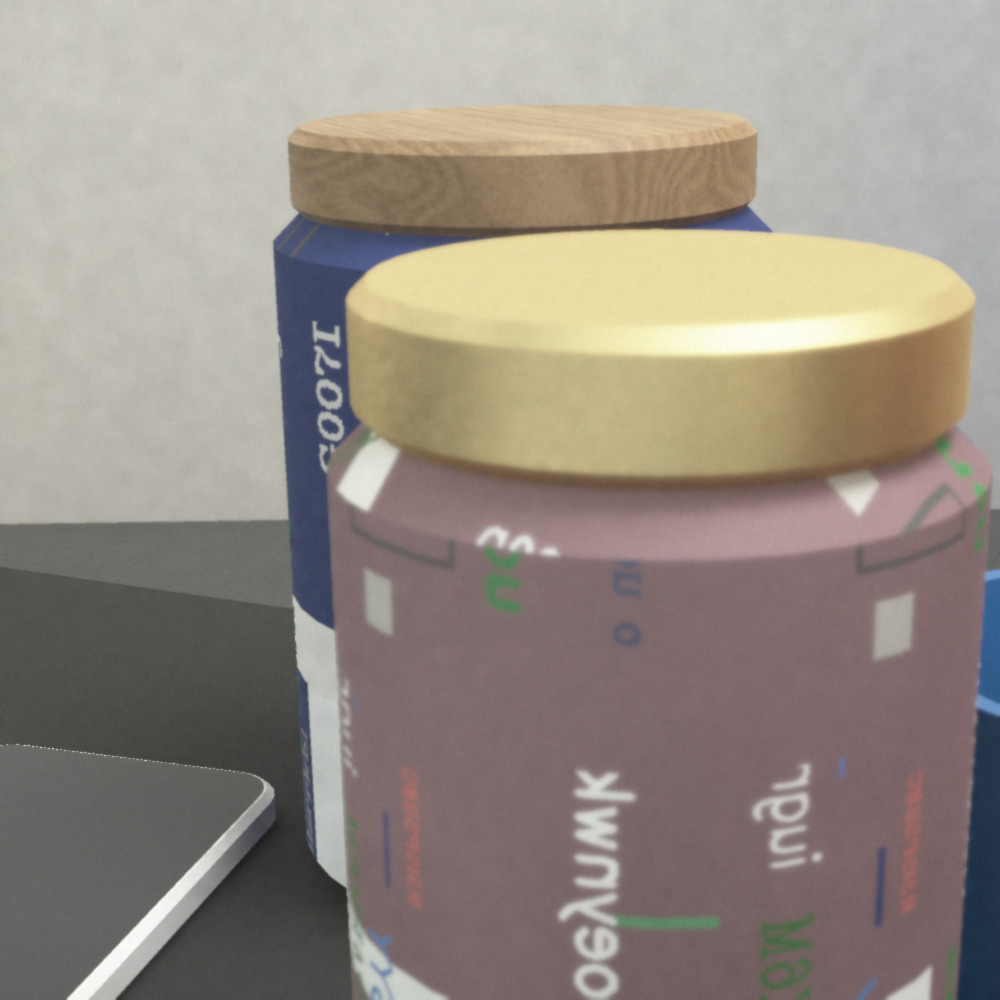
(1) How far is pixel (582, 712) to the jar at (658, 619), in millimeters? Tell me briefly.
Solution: They're about 12 millimetres apart.
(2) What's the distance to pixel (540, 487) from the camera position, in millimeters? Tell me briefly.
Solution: Maybe 157 millimetres.
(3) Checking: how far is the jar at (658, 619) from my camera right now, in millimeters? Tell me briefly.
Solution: I'd say 153 millimetres.
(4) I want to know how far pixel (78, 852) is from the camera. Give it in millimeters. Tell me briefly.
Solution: Looks like 322 millimetres.
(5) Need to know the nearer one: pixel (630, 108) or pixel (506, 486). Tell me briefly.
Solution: That would be pixel (506, 486).
